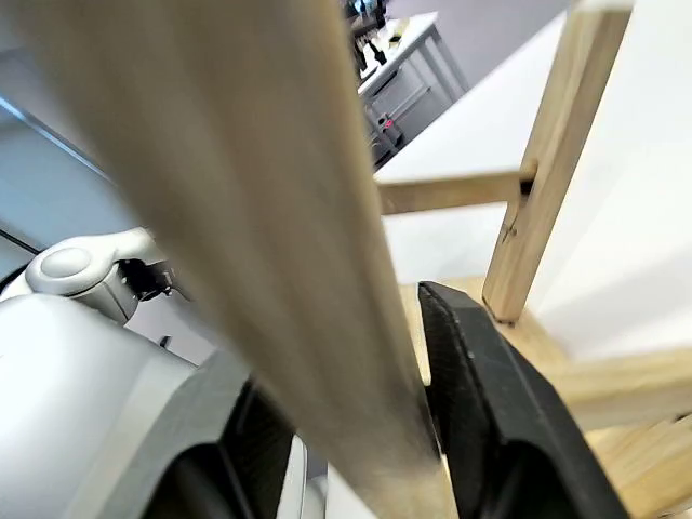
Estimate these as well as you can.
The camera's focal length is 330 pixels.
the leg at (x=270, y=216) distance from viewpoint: 0.047 meters
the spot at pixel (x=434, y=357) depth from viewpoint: 0.078 meters
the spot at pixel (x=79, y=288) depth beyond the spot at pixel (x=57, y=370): 0.071 meters
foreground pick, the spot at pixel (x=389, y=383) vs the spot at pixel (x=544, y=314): the spot at pixel (x=389, y=383)
